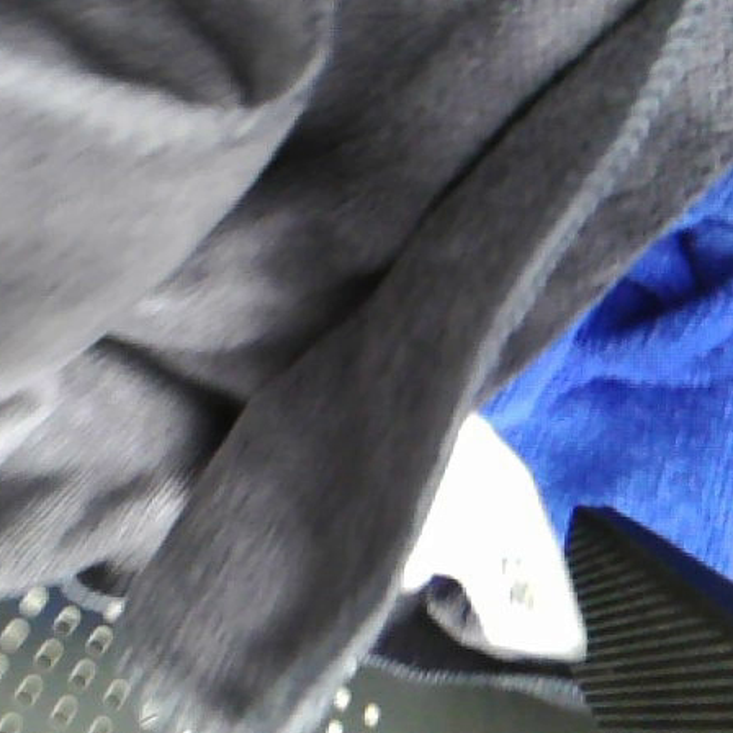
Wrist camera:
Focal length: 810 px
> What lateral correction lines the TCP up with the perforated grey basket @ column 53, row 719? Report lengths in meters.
0.050 m left
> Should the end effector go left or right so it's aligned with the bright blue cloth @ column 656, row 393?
right
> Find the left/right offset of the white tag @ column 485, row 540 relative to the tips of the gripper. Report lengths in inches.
1.2 in right
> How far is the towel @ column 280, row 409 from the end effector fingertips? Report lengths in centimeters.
3.1 cm
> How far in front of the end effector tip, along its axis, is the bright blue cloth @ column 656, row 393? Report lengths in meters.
0.033 m
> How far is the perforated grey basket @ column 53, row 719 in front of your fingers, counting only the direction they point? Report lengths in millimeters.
54 mm
